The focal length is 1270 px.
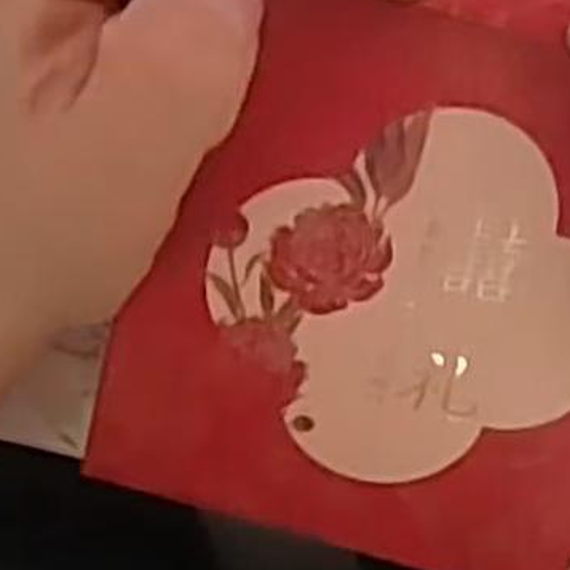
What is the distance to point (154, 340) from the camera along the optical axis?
0.233 meters

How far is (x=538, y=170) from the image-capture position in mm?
219

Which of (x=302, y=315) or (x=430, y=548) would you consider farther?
(x=430, y=548)

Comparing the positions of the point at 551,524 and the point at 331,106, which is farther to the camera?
the point at 551,524

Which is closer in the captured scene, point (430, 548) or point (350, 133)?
point (350, 133)

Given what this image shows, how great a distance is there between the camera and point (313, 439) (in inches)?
9.56

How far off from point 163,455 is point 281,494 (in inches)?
0.98

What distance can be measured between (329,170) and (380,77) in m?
0.018

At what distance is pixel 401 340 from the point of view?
9.09 inches

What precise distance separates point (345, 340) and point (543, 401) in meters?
0.039

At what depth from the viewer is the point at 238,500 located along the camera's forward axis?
10.04 inches

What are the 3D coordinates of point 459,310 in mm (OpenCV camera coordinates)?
(31, 5, 229)

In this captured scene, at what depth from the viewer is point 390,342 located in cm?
23.1

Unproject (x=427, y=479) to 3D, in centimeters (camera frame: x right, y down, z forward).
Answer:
(2.8, 3.8, 24.6)

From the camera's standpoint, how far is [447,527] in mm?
254

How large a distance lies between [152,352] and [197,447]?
0.025 metres

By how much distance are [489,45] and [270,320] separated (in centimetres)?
6.1

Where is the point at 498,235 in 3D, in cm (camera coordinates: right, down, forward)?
(3.7, -0.9, 22.3)

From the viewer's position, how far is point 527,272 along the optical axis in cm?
22.6

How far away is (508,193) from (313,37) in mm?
44

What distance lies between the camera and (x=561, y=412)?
23.7cm
